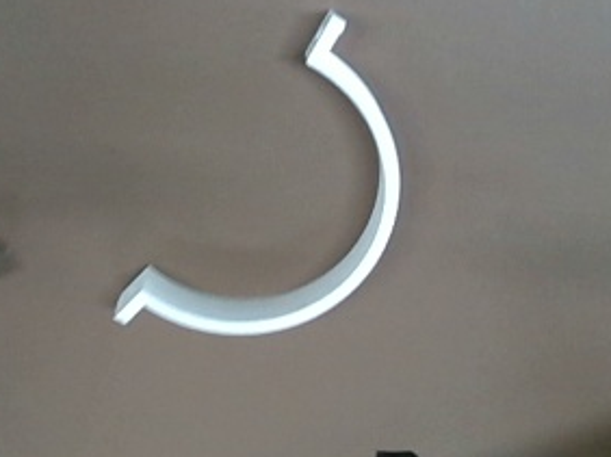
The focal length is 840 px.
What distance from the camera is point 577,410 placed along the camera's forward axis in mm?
498

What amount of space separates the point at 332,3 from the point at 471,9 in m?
0.07

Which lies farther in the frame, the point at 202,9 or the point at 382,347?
the point at 382,347

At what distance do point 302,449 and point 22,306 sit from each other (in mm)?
180

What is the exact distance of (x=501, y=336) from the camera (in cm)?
47.9

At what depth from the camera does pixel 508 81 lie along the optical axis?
42.7cm

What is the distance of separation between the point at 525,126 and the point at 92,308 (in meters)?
0.25

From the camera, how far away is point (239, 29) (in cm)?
41.0

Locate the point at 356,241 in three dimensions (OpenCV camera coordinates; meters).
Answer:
(0.025, 0.006, 0.454)

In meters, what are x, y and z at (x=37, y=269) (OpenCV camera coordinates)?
(-0.148, 0.023, 0.453)

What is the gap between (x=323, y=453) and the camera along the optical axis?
503mm

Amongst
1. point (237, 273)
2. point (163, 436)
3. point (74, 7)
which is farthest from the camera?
point (163, 436)

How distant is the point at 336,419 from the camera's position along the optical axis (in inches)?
19.46

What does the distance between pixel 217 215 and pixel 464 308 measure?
0.14 metres

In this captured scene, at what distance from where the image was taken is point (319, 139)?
0.43 metres

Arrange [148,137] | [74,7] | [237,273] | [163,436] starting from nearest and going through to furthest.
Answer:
[74,7]
[148,137]
[237,273]
[163,436]

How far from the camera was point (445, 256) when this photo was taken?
460 millimetres

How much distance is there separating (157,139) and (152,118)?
0.039 ft

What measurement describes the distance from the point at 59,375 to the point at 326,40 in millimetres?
244

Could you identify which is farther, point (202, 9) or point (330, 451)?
point (330, 451)

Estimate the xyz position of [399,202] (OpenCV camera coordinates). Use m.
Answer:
(0.047, -0.014, 0.448)

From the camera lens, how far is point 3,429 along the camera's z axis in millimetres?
489

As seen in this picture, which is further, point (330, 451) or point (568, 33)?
point (330, 451)
